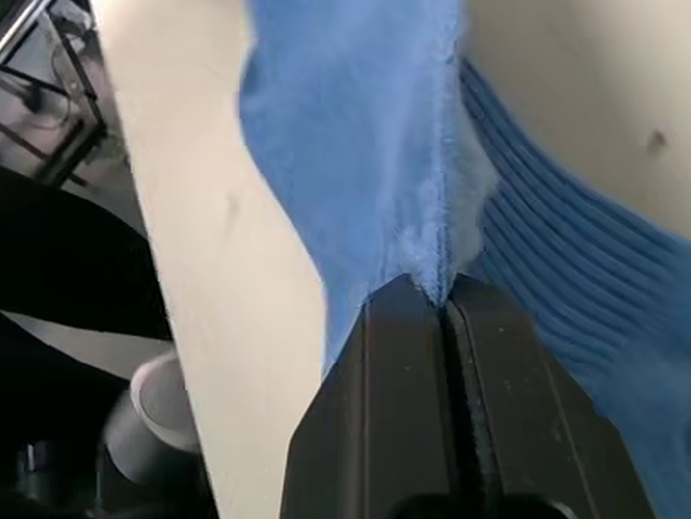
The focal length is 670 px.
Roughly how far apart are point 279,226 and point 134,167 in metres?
0.111

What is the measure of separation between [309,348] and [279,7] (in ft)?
0.391

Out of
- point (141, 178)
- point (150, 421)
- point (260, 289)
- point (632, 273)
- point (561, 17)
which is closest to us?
point (632, 273)

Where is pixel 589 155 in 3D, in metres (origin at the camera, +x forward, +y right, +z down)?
(0.164, 0.062, -0.026)

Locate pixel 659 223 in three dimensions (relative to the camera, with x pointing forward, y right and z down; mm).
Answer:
(148, 72, -8)

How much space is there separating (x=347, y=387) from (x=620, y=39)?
14.4 cm

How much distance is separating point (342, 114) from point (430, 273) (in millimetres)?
110

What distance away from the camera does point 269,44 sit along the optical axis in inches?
9.20

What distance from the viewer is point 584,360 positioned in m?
0.143

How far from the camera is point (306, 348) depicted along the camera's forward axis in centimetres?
20.5

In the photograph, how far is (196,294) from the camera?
0.813 ft

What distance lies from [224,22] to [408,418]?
0.884ft

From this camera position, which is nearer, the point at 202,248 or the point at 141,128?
the point at 202,248

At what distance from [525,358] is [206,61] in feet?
0.850

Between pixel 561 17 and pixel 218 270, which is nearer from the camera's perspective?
pixel 561 17

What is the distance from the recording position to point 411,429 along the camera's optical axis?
63 millimetres

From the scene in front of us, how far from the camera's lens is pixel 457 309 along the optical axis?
8.0 cm

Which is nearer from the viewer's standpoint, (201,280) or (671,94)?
(671,94)

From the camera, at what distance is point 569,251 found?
6.04 inches

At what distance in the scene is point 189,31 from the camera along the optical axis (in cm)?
31.4

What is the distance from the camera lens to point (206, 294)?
0.244 m

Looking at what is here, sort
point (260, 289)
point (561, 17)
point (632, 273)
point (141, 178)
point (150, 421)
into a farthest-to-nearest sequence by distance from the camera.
point (150, 421), point (141, 178), point (260, 289), point (561, 17), point (632, 273)

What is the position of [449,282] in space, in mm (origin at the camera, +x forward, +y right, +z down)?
(86, 13, 3)
